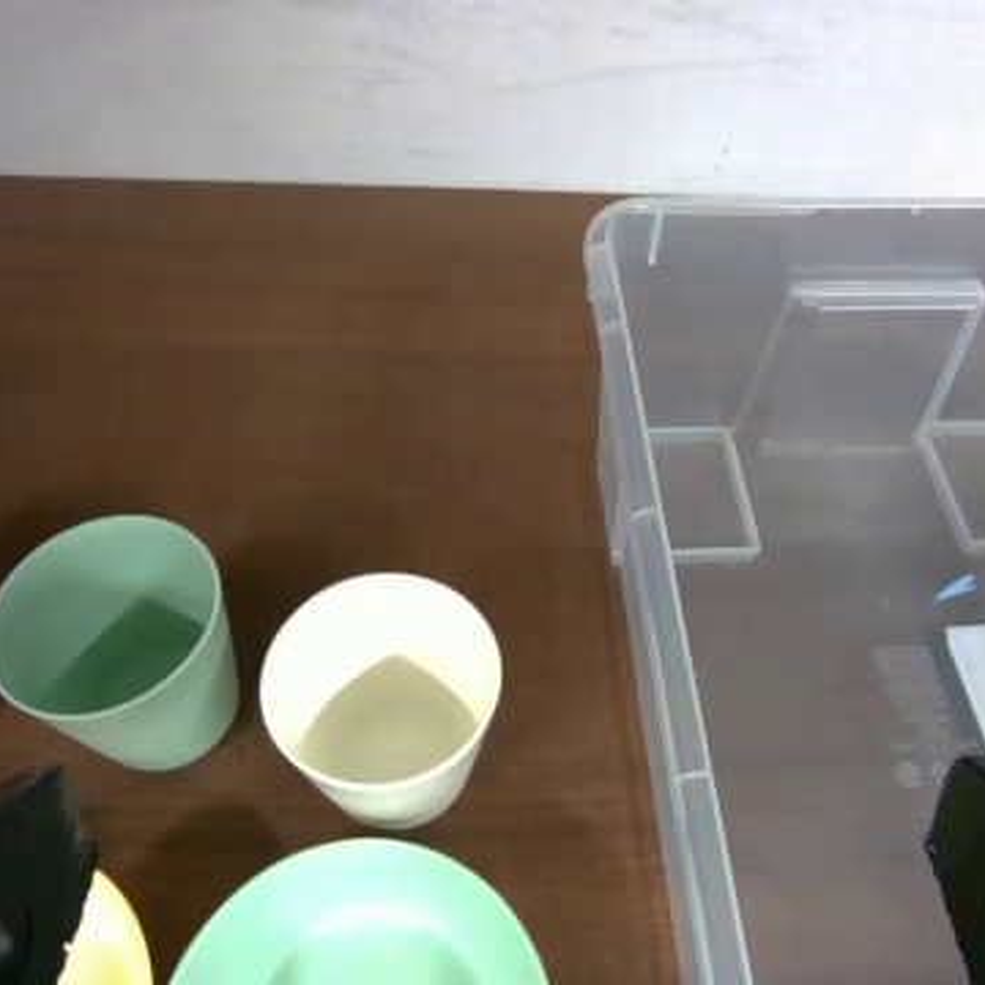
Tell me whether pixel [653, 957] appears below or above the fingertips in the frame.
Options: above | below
below
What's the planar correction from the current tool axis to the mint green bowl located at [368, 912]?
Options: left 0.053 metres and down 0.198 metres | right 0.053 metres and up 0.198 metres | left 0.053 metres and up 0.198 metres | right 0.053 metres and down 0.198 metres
left 0.053 metres and down 0.198 metres
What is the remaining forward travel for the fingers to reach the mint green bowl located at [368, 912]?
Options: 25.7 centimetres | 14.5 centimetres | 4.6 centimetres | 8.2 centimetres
14.5 centimetres
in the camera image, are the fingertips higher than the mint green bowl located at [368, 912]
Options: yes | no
yes
